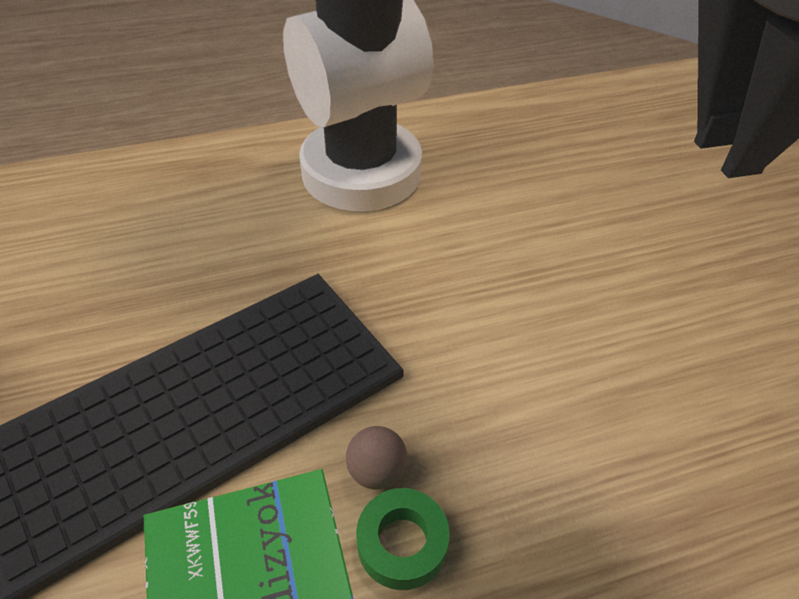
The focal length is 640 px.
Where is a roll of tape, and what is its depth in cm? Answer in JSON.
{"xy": [393, 565], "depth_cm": 39.8}
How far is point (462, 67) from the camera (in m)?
2.316
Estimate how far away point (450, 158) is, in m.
0.715
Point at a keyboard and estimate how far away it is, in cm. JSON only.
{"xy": [176, 428], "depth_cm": 46.3}
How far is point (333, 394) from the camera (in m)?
0.484
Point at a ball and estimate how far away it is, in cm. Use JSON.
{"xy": [376, 457], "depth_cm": 42.3}
